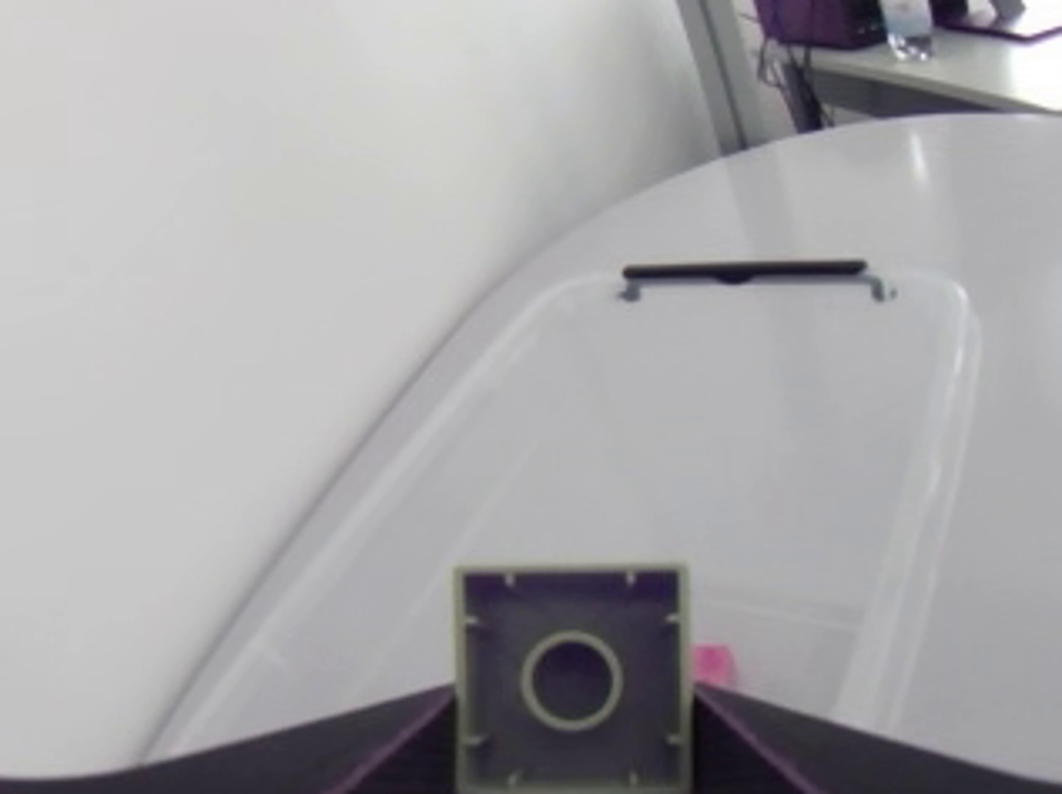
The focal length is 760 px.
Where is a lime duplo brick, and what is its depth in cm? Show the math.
Location: (574, 665)
Edge pixels: (457, 683), (688, 683)
Apparent size = 688 - 457 = 231 px
True size ~ 3.2 cm
Depth = focal length * true size / apparent size = 760 * 3.2 / 231 = 10.5 cm
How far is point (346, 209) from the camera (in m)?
0.632
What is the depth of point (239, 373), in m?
0.549
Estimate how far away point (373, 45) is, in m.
0.630
